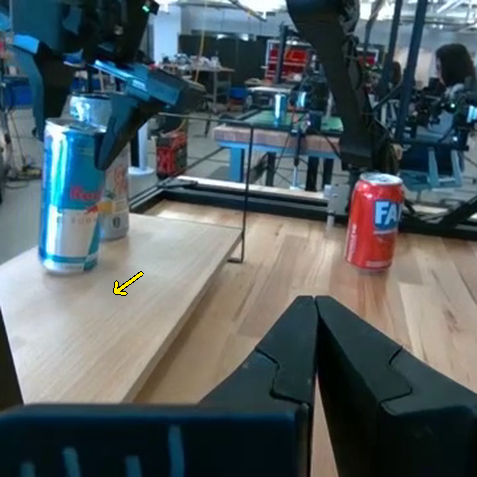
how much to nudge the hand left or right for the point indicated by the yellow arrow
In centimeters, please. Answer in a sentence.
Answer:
Centering the tool tip on the point indicated by the yellow arrow calls for a sideways translation of 15.7 cm left.
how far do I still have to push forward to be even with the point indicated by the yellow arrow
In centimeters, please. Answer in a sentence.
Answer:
In the gripper's forward direction, the gap from the tips to the point indicated by the yellow arrow measures 25.2 cm.
